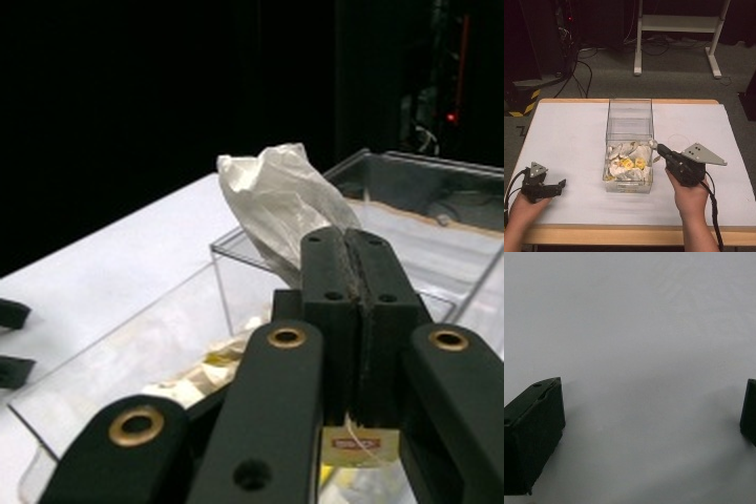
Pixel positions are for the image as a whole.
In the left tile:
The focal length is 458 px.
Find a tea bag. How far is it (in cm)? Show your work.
Position in the image: (280, 206)
Opposite edges: (245, 231), (317, 173)
Size in the image = √((317 − 245)² + (231 − 173)²) = 92 px
Actual size ≈ 2.7 cm
Depth = focal length × actual size ÷ size in the image = 458 × 2.7 ÷ 92 = 13.4 cm
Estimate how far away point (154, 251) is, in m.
0.52
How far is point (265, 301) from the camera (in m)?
0.29
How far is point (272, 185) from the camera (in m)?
0.13
